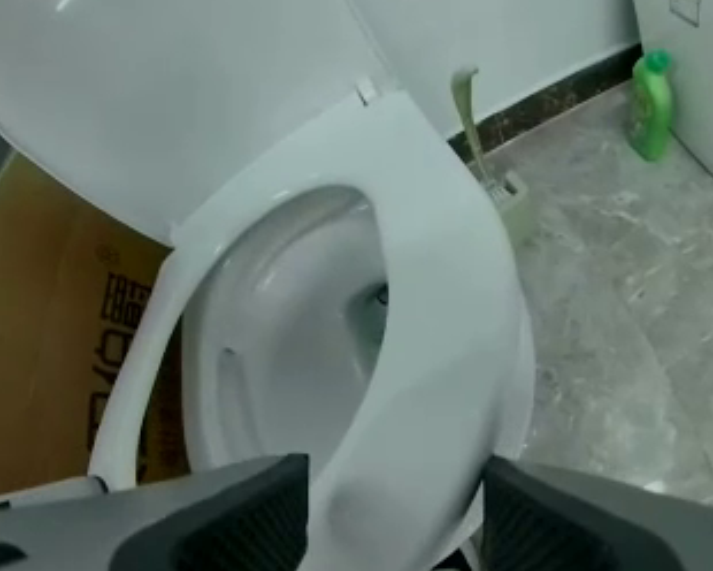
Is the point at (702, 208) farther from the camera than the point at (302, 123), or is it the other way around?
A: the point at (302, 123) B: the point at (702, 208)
B

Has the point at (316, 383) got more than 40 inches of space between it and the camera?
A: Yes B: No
B

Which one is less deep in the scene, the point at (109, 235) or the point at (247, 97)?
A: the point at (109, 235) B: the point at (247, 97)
B

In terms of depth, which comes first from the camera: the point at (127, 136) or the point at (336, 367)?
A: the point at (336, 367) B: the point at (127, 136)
B

